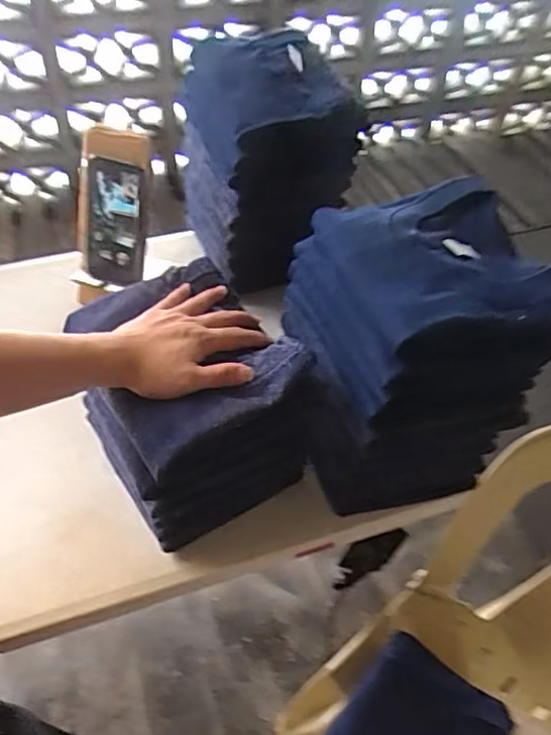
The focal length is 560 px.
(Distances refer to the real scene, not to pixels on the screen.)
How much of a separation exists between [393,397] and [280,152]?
0.428 m

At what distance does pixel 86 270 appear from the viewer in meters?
0.865

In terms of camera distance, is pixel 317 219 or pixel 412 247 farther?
pixel 317 219

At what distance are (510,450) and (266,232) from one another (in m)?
0.486

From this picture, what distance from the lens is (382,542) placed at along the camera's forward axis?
0.910 meters

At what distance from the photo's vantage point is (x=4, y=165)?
8.274ft

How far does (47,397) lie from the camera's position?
46.8cm

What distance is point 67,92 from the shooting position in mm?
2466

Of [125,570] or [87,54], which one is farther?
[87,54]

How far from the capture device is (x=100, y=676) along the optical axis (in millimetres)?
1232

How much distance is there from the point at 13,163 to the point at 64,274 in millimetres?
1961

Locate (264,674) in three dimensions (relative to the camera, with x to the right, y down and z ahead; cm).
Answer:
(-2.5, 73.0, 127.4)

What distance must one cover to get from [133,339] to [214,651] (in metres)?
1.072

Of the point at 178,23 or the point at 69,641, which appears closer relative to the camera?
the point at 69,641

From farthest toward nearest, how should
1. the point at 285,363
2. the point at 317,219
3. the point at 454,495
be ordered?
the point at 454,495
the point at 317,219
the point at 285,363

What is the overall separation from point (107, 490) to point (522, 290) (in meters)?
0.510

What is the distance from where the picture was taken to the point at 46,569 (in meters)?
0.609

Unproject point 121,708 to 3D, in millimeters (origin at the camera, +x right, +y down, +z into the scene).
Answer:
(-352, 783, 1196)

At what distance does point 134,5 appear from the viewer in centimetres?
243.6

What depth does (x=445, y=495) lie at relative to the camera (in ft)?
2.345

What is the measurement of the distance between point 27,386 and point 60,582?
0.278 meters

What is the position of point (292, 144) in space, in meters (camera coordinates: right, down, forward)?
(0.019, -0.291, 0.779)

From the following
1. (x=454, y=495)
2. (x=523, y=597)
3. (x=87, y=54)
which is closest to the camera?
(x=454, y=495)
